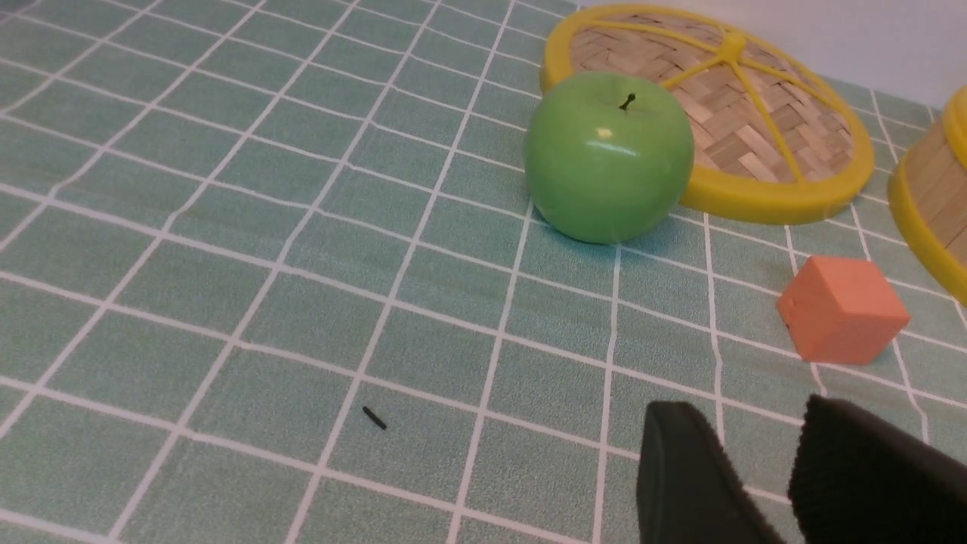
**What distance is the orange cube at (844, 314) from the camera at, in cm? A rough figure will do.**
29 centimetres

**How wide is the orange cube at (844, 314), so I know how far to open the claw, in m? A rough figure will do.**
0.05 metres

